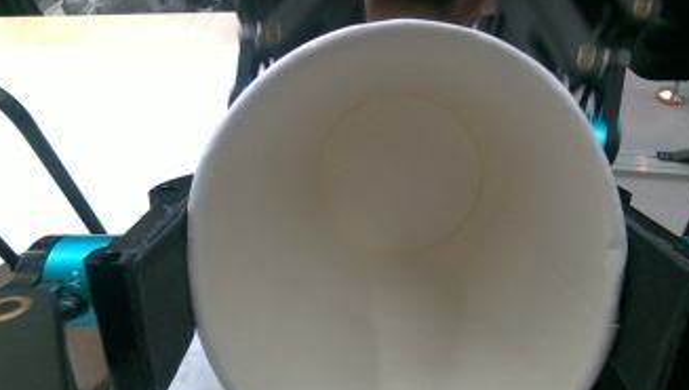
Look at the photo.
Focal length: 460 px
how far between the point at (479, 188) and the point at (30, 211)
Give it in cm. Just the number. 31.0
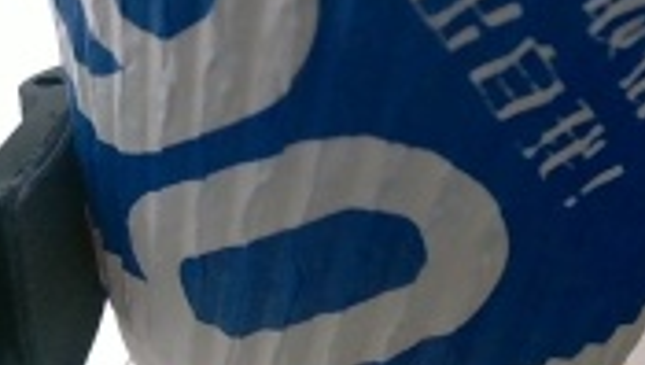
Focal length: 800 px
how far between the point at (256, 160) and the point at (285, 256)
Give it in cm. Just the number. 1.0
